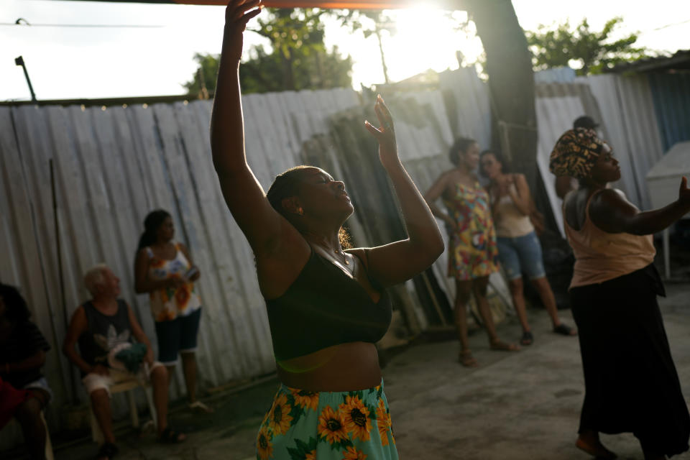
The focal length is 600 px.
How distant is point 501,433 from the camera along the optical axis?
388cm

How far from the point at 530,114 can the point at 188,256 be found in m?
4.54

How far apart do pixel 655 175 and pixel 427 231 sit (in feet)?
25.1

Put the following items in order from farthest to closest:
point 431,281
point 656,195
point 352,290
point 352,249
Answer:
point 656,195 → point 431,281 → point 352,249 → point 352,290

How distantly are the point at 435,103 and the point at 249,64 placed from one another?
20.5m

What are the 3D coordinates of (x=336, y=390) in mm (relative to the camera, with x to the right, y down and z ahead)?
(-26, 499, 1867)

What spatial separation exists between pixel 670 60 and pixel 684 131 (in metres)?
2.06

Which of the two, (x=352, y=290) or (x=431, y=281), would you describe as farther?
(x=431, y=281)

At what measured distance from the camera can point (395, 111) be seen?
759 centimetres

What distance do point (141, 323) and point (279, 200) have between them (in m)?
4.36

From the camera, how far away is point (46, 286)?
5.46m

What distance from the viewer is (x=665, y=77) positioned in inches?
460

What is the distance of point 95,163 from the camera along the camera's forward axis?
580cm

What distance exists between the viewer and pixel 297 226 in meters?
2.01

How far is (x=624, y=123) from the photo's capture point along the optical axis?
421 inches

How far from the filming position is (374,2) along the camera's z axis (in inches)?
157

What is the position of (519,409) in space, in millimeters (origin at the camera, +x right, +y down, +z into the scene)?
(1238, 1274, 4273)

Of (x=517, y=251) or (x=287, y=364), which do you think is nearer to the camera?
(x=287, y=364)

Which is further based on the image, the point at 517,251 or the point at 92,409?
the point at 517,251

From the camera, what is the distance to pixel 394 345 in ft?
22.3

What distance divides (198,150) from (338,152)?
1649 mm

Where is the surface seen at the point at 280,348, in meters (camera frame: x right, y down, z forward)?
(-0.20, 0.37, 1.88)

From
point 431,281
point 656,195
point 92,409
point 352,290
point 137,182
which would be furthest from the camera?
point 656,195
